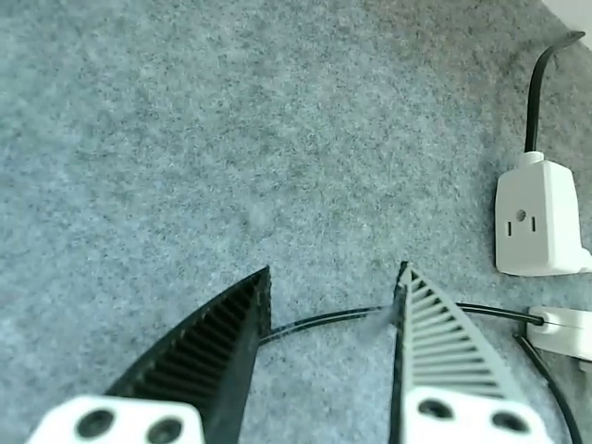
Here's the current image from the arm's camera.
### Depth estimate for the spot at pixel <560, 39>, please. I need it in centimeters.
24.8 cm

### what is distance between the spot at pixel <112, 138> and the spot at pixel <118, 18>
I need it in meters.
0.046 m

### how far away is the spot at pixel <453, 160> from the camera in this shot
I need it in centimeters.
19.9 cm

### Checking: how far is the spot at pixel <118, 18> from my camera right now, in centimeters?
15.3 cm

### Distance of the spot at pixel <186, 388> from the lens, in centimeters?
8.3 cm

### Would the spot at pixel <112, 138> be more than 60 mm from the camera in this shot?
yes

